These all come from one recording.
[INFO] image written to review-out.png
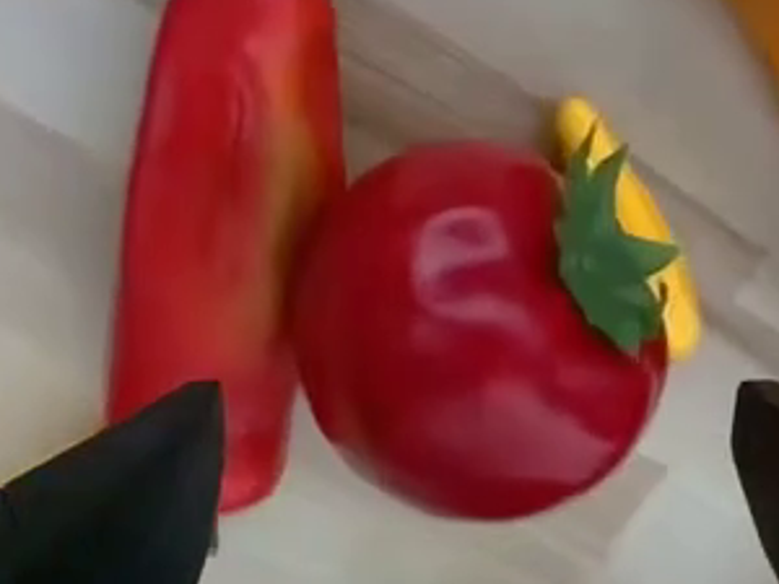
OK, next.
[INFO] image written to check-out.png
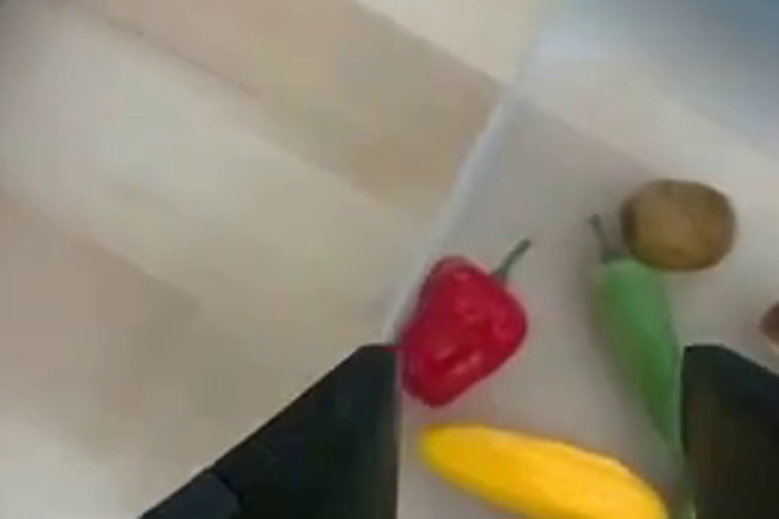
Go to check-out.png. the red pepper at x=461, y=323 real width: 2.6 cm
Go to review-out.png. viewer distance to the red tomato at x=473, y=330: 13.0 cm
